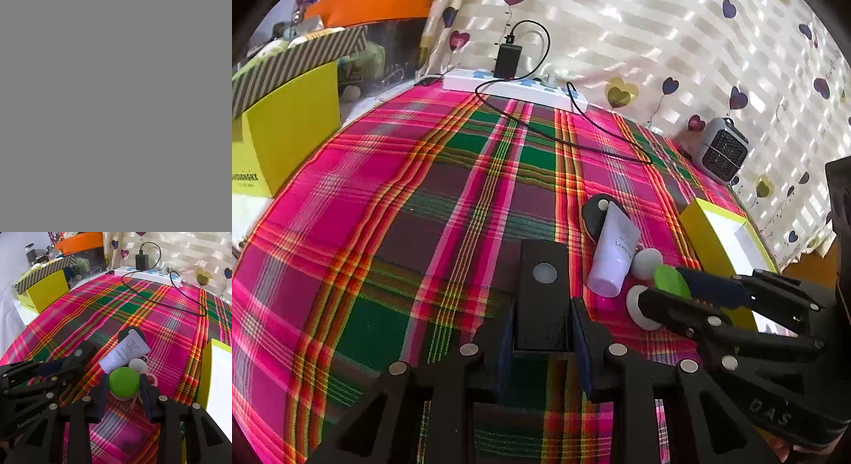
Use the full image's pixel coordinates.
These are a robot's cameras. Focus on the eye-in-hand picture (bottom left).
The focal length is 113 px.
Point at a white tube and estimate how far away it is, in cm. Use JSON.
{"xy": [126, 352], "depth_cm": 14.1}
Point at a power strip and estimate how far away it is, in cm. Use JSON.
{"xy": [148, 274], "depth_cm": 32.1}
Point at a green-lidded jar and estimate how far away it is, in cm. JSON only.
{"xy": [124, 381], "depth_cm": 11.2}
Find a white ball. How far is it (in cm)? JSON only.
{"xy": [138, 365], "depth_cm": 13.0}
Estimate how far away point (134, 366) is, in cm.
13.0
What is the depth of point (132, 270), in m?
0.346
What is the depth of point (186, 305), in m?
0.242
